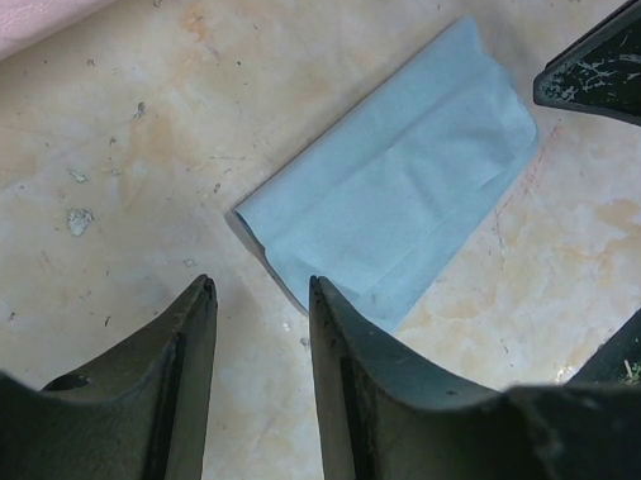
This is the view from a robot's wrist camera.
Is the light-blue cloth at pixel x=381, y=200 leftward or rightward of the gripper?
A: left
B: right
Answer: B
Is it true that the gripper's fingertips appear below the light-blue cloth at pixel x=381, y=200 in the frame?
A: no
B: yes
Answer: B
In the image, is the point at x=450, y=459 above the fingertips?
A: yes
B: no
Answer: B
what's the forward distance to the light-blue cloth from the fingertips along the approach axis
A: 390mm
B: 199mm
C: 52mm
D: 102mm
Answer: C
